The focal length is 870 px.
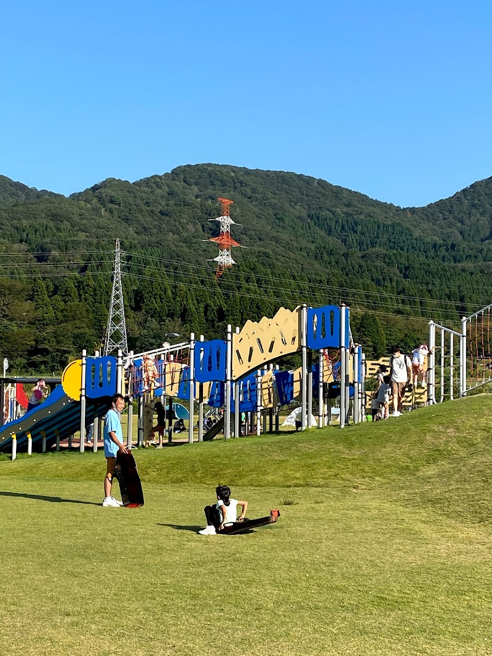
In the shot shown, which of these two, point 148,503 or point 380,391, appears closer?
point 148,503

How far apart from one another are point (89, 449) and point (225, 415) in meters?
4.99

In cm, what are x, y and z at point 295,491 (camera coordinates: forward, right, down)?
(1573, 90, 297)

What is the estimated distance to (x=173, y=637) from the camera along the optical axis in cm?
639

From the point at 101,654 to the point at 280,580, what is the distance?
2.72 meters

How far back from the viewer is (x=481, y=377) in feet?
87.1

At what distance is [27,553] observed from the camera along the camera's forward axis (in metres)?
9.77

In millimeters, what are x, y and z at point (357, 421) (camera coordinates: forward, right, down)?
(24922, 3208, 2687)

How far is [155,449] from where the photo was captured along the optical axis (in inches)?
924

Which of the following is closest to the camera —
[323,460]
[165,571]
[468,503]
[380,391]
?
[165,571]

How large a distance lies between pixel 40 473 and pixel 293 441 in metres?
6.42

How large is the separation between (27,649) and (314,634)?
2088mm

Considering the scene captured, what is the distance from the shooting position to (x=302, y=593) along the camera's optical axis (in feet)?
25.5

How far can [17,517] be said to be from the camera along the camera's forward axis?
12.7 metres

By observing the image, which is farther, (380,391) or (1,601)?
(380,391)

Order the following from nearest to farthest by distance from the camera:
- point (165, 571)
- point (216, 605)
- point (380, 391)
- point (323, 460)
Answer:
point (216, 605) < point (165, 571) < point (323, 460) < point (380, 391)

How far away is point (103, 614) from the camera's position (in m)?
6.98

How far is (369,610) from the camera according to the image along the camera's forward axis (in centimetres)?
720

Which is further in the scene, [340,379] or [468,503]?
[340,379]

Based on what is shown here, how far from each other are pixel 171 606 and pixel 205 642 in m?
1.03

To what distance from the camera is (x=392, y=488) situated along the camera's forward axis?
1522cm

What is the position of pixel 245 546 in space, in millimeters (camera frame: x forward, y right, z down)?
(10344, -4, 2612)

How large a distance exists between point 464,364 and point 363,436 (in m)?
3.96
